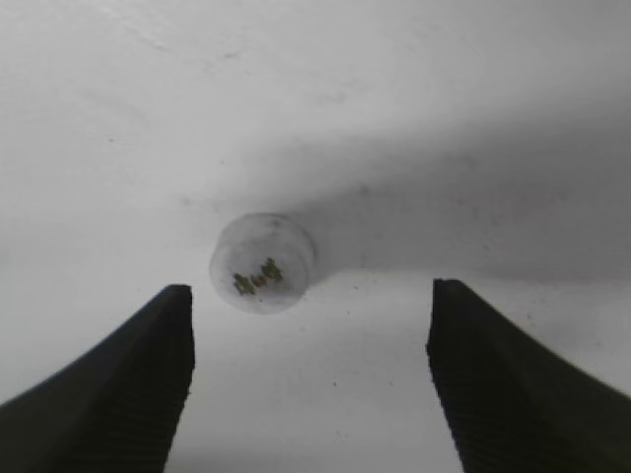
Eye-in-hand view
Find the left/right offset of the cap near (263, 263) relative to the tips of the gripper. Use a full sentence.
The arm's lateral step to align the jaws with the cap near (263, 263) is 1.5 centimeters to the left.
Quick one: depth of the cap near (263, 263)? Use a full sentence.
Relative to the camera, the cap near (263, 263) sits at a depth of 15.3 centimeters.
